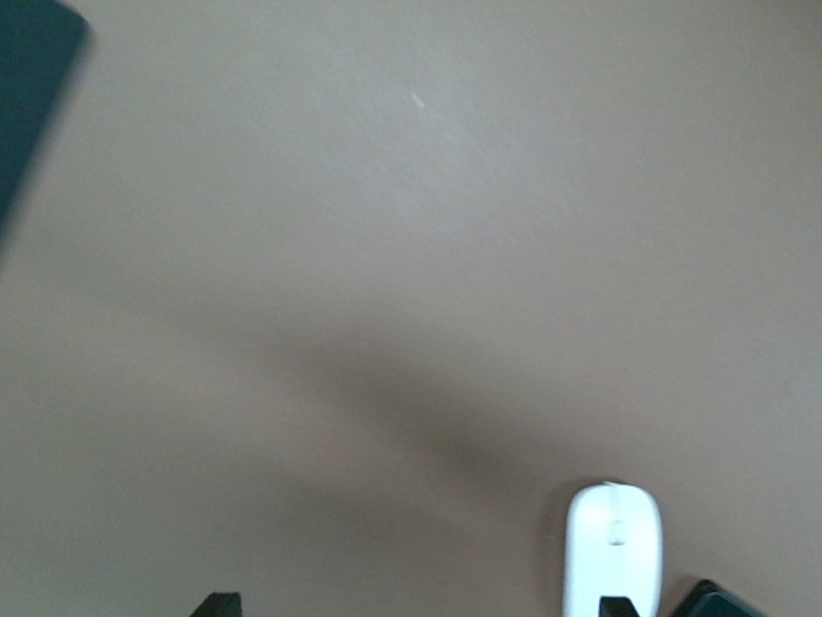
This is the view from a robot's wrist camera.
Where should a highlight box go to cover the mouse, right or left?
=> right
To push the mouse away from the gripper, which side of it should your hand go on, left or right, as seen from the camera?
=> left
